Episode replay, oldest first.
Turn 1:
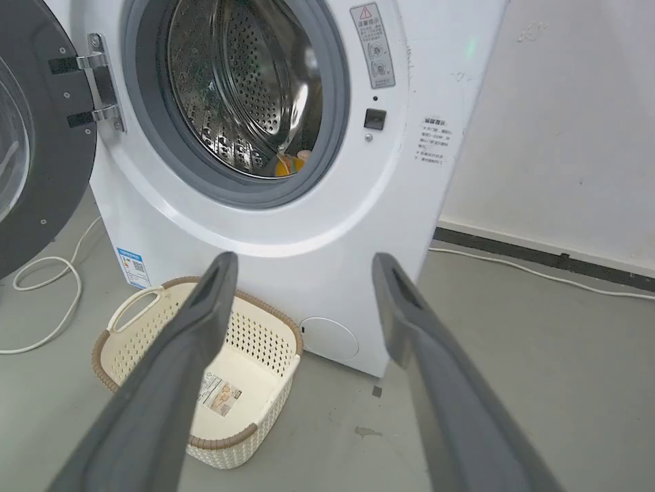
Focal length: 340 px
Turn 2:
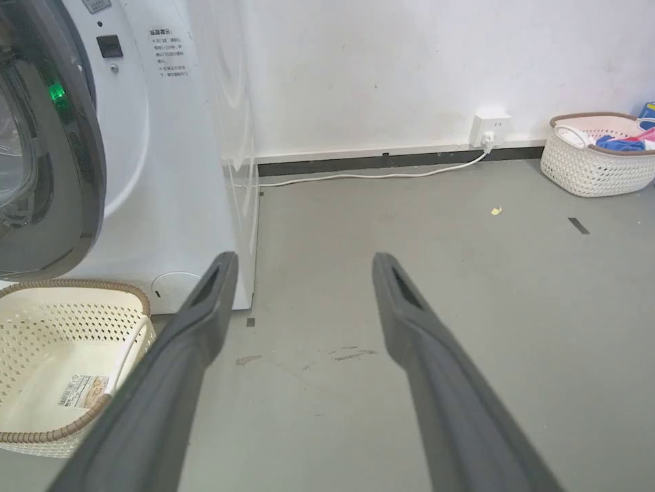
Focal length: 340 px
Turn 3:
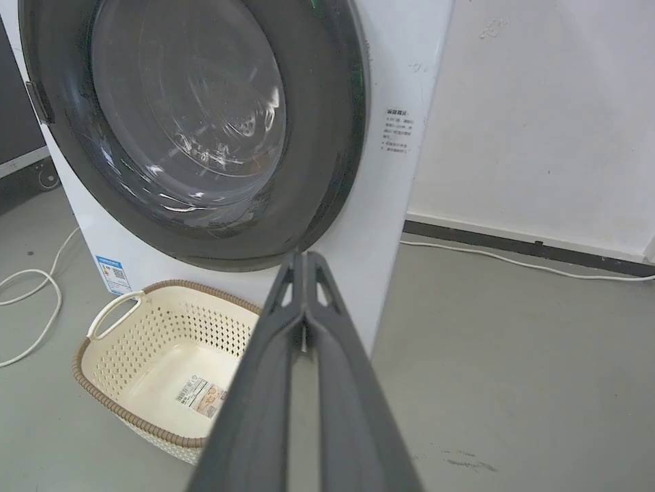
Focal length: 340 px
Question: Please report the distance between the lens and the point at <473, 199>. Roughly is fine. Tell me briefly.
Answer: Approximately 96 cm.

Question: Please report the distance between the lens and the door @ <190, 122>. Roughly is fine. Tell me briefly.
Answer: About 48 cm.

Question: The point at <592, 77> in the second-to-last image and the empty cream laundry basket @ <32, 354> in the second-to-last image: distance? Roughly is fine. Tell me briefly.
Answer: Approximately 151 cm.

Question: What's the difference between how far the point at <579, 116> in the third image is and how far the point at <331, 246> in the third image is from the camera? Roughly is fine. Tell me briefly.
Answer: My estimate is 30 cm.

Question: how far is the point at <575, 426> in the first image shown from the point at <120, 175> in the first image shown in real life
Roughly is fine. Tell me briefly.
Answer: Approximately 93 cm.

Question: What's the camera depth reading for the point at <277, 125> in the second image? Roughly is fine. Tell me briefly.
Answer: Depth: 95 cm.

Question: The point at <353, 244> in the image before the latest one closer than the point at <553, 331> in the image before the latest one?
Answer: no

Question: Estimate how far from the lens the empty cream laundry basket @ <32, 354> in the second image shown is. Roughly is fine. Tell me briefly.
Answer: 55 cm or so.

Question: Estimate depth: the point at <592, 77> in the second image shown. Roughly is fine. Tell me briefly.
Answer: 97 cm, roughly.

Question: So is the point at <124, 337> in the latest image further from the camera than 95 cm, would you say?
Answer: no

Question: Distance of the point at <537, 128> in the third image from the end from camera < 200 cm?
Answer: yes

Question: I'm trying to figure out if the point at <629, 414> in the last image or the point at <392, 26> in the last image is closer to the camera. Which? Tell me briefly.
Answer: The closer one is the point at <392, 26> in the last image.

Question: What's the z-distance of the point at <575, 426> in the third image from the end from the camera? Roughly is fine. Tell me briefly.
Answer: 62 cm.

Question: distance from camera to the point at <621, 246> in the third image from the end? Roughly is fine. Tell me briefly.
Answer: It's 89 cm away.

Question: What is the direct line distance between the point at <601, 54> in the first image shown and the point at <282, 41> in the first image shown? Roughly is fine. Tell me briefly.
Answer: Around 66 cm, point to point.

